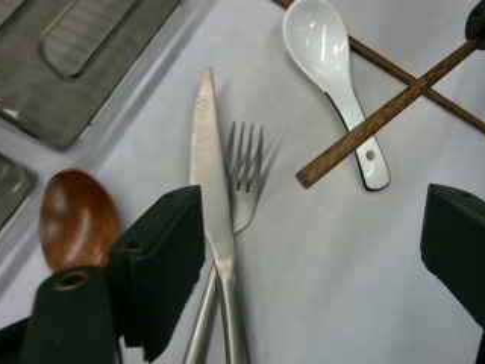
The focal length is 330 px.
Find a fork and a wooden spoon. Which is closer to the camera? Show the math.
Fork: at (241, 163), depth ≈ 20.4 cm
Wooden spoon: at (79, 216), depth ≈ 17.3 cm
Depths: 17.3 < 20.4
Answer: wooden spoon
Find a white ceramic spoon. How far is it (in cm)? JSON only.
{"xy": [316, 37], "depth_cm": 22.3}
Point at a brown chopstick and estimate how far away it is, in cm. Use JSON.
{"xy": [364, 52], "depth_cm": 22.9}
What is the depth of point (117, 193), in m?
0.196
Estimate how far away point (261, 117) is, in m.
0.215
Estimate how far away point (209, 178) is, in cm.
18.6
